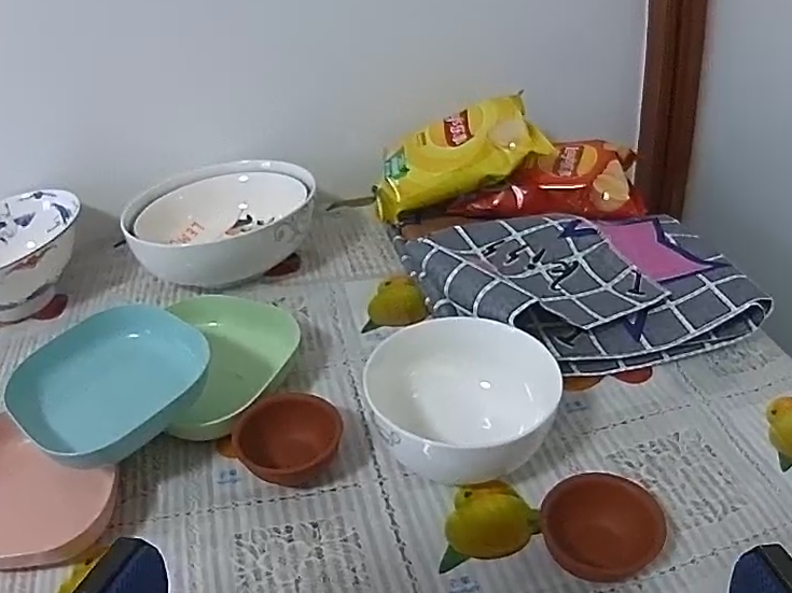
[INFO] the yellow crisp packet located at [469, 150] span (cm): 16.9
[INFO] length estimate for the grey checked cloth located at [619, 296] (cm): 28.3
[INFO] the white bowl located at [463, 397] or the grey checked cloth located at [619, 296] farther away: grey checked cloth
